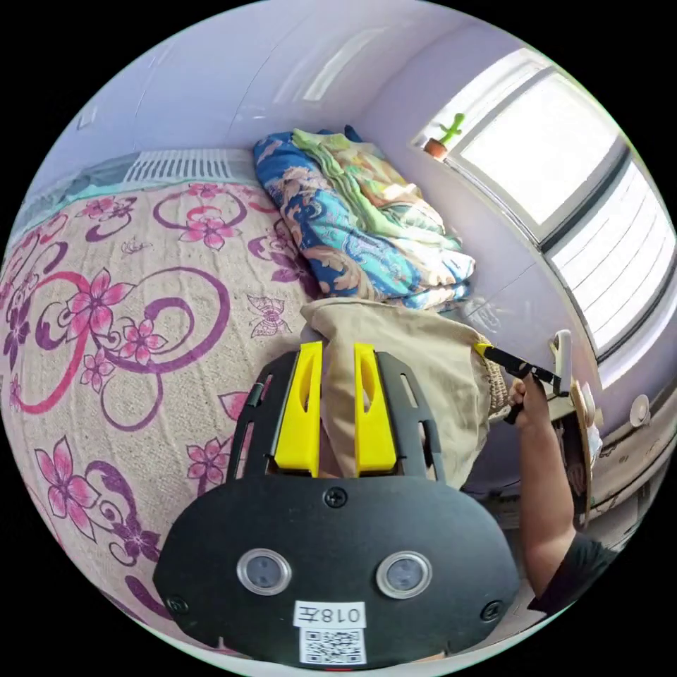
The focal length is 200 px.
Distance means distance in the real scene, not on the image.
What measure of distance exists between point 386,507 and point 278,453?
4.1cm

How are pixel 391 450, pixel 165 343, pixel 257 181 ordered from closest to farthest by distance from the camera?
1. pixel 391 450
2. pixel 165 343
3. pixel 257 181

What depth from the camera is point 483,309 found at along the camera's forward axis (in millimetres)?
716

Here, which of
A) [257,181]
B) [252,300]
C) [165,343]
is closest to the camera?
[165,343]

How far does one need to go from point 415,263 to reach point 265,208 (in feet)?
1.490

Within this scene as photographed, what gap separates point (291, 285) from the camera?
15.33 inches

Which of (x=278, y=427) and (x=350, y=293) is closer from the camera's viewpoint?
(x=278, y=427)

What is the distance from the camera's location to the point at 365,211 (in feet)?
1.436

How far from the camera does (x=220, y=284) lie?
303 millimetres

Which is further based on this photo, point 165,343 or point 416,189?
point 416,189

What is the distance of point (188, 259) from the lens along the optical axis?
286mm

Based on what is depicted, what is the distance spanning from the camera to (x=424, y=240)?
528 mm

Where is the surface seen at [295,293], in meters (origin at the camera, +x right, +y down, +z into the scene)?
(-0.091, -0.101, 0.384)

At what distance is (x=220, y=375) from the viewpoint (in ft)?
0.798

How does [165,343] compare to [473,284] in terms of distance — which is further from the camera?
[473,284]

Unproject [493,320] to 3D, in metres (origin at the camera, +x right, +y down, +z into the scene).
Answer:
(0.658, -0.101, 0.697)

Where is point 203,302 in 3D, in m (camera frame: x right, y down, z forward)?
(-0.222, -0.066, 0.272)

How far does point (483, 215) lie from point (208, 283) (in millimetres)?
987

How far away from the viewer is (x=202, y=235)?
1.070ft

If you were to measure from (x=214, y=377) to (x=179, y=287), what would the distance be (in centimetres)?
17.2

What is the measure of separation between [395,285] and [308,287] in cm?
18.9

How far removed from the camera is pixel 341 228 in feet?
1.338

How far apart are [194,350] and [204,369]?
0.034 m
